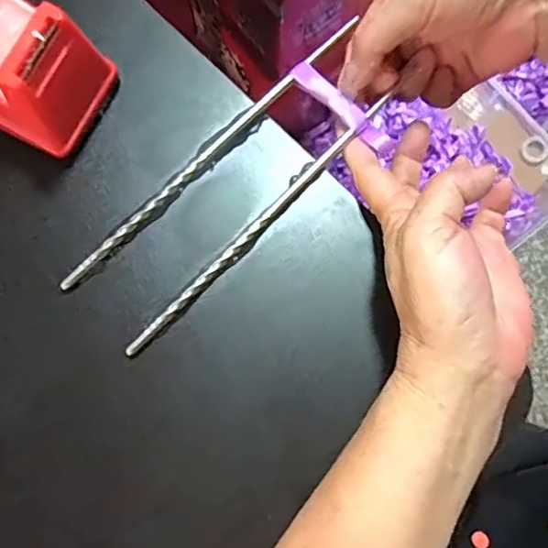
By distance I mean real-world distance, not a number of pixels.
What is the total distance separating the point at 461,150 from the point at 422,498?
0.631m

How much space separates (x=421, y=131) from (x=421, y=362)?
15.2cm

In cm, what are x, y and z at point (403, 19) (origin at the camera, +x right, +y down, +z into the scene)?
(6.4, -12.5, 28.4)

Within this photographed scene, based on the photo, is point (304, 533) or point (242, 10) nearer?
point (304, 533)

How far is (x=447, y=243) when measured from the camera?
0.816 ft

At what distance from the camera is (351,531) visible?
0.778ft

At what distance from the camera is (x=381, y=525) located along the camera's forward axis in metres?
0.236

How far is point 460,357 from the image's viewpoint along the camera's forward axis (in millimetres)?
244

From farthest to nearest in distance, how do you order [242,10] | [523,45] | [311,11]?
1. [242,10]
2. [311,11]
3. [523,45]

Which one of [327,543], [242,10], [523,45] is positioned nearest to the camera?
[327,543]

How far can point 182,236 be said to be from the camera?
73.4 centimetres

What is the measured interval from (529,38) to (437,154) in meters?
0.499

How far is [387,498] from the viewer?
0.239 meters

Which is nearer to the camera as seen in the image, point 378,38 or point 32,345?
point 378,38

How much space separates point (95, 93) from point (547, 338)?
1001 mm

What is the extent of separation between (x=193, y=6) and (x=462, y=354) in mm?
612

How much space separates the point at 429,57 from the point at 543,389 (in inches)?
35.26

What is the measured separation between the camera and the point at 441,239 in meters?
0.249

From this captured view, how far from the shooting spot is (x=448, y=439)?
0.800 ft

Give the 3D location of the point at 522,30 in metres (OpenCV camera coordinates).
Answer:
(0.122, -0.120, 0.285)

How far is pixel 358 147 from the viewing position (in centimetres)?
31.8

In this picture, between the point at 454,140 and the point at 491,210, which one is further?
the point at 454,140

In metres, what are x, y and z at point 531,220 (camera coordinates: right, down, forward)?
(0.336, -0.070, 0.754)
